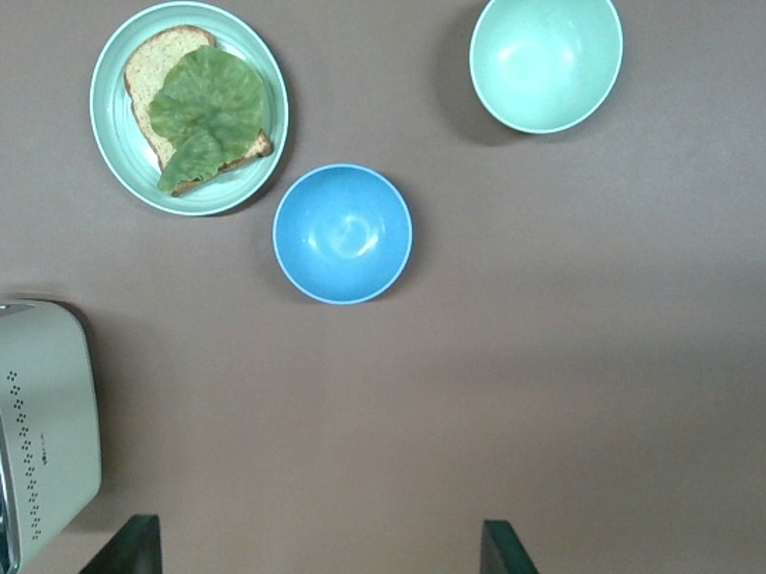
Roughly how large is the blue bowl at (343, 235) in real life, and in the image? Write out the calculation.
Actual span ≈ 13.3 cm
Opposite edges: (342, 165), (342, 303)
Span in pixels = 303 - 165 = 138 px
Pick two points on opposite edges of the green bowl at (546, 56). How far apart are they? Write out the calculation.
Actual span ≈ 13.3 cm
Opposite edges: (470, 66), (619, 66)
Span in pixels = 619 - 470 = 149 px
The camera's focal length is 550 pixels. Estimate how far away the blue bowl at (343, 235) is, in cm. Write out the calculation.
Distance from the camera = focal length × actual span / span in pixels = 550 × 13.3 / 138 = 53.0 cm
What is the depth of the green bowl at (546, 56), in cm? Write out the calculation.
Distance from the camera = focal length × actual span / span in pixels = 550 × 13.3 / 149 = 49.1 cm
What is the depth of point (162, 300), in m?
0.605
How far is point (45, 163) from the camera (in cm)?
57.6
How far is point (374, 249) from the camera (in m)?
0.563
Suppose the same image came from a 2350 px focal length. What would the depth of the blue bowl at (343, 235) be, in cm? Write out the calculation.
Distance from the camera = focal length × actual span / span in pixels = 2350 × 13.3 / 138 = 226.5 cm
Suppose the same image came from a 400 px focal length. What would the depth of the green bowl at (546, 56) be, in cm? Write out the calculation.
Distance from the camera = focal length × actual span / span in pixels = 400 × 13.3 / 149 = 35.7 cm
